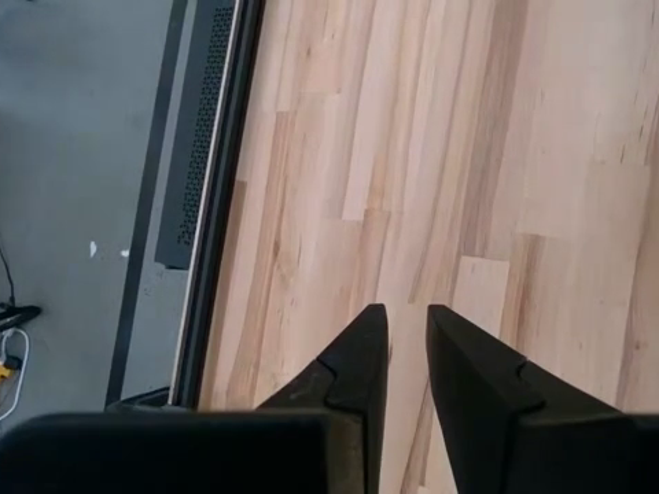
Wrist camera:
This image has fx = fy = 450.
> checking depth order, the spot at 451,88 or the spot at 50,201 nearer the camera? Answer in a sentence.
I'd say the spot at 451,88.
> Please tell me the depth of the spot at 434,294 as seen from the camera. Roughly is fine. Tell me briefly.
Roughly 15 in.
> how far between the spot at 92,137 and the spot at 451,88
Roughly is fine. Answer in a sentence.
My estimate is 72 in.
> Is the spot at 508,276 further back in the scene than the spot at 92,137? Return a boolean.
false
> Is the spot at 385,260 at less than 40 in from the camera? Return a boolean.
true
